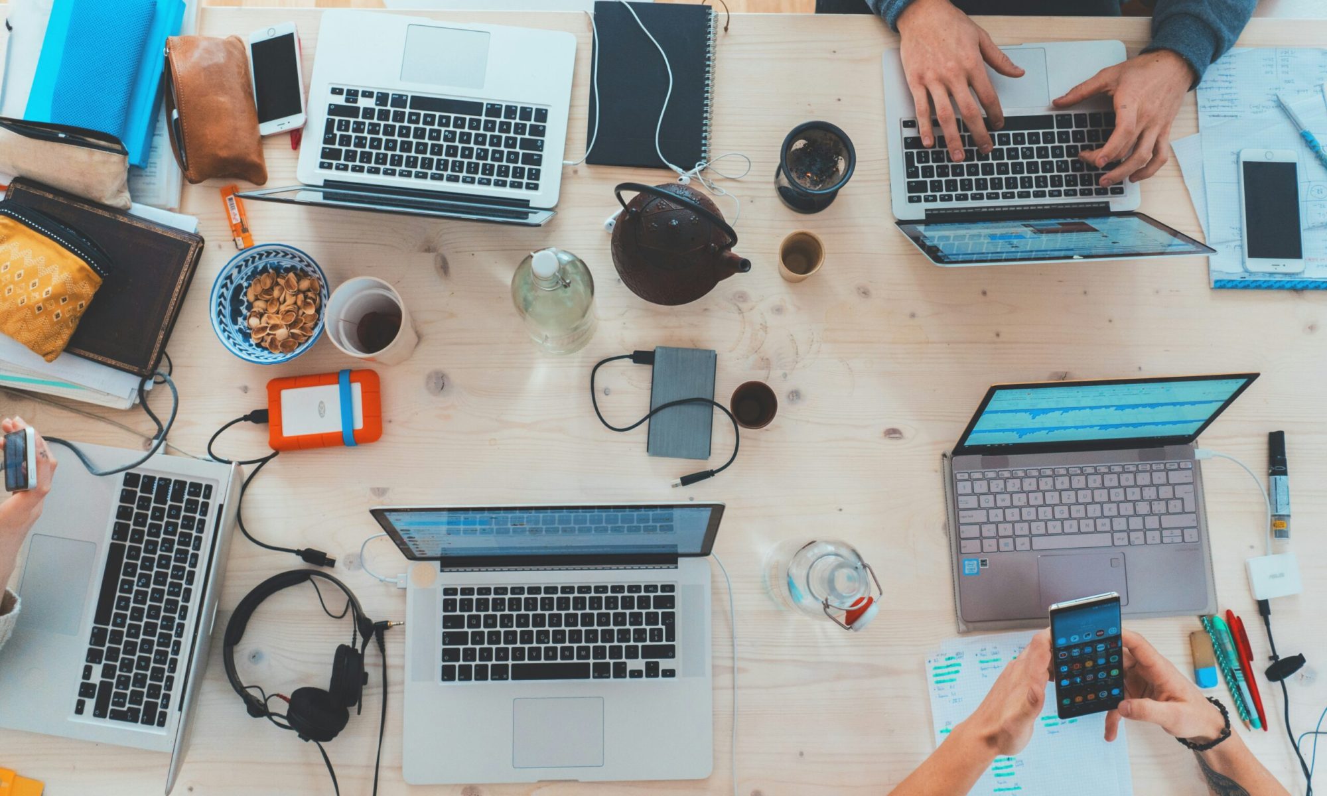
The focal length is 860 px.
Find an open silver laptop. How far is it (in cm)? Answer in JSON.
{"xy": [556, 641], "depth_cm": 101.2}
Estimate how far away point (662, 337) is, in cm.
108.8
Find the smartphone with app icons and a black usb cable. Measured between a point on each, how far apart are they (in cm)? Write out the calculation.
Smartphone with app icons: at (1087, 655), depth ≈ 93.9 cm
Black usb cable: at (259, 467), depth ≈ 106.7 cm
Gap across the image ≈ 98.1 cm
Depth gap = 106.7 - 93.9 = 12.8 cm
Distance = √(gap across the image² + depth gap²) = √(98.1² + 12.8²) = 98.9 cm
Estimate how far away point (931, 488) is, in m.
1.070
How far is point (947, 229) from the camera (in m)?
1.075
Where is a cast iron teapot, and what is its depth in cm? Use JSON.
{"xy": [673, 243], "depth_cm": 91.9}
